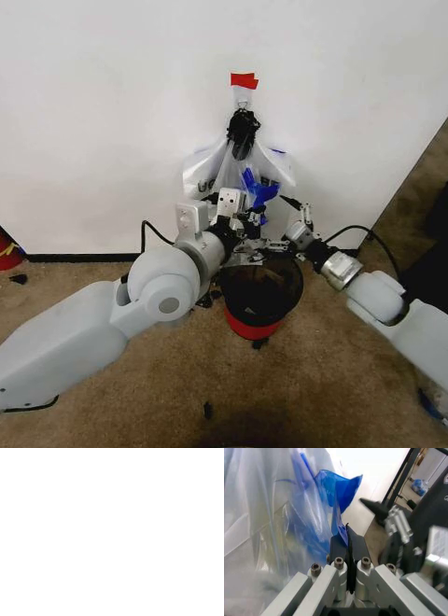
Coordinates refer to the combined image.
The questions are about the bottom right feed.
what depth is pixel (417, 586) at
It's 2.6 inches away.
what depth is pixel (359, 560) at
It's 3.5 inches away.
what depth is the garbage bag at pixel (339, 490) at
It's 5.3 inches away.
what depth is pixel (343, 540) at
It's 4.5 inches away.
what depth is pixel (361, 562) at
It's 3.4 inches away.
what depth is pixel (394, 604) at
It's 2.4 inches away.
